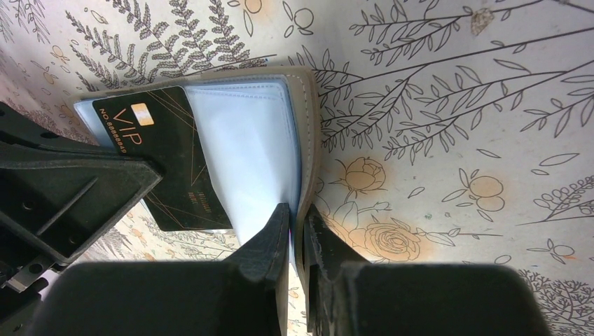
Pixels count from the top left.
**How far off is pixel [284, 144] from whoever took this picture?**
12.9 cm.

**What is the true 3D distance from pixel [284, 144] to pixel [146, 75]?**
8.2 cm.

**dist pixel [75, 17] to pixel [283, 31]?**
11.8 cm.

